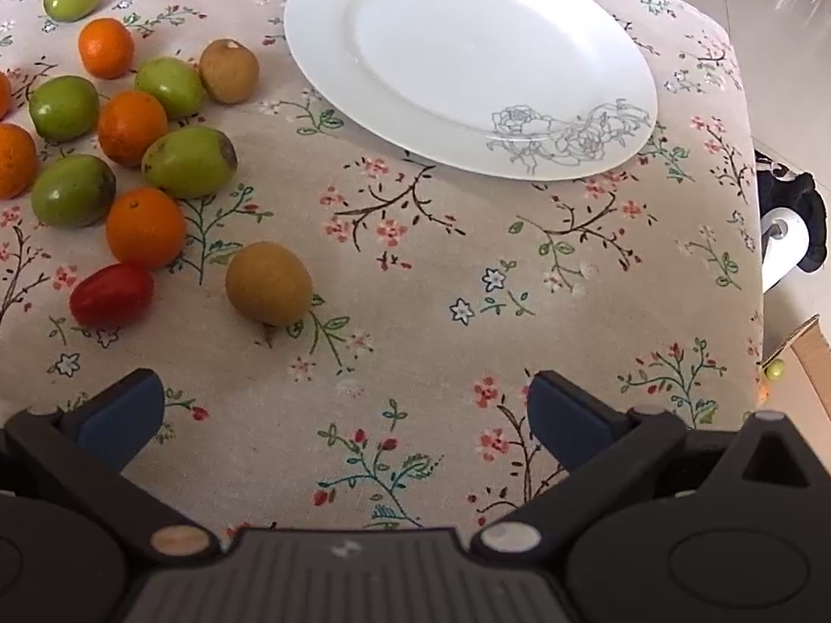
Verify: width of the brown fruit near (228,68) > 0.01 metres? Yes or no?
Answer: yes
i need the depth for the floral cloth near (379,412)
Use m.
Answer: 0.186
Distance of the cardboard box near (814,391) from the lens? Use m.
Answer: 0.532
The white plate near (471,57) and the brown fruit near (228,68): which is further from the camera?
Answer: white plate
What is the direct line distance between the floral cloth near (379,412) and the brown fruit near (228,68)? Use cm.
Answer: 15.9
